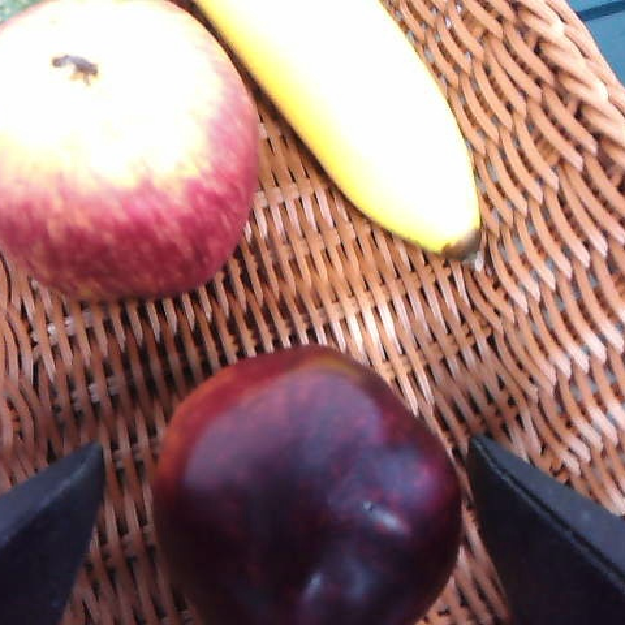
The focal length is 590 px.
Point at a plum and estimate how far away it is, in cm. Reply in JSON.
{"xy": [305, 490], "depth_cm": 10.2}
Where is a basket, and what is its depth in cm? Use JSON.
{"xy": [593, 261], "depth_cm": 14.6}
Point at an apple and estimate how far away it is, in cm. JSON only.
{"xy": [103, 143], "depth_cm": 12.1}
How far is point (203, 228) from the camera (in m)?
0.14
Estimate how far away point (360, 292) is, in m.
0.18
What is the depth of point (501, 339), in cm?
17.2
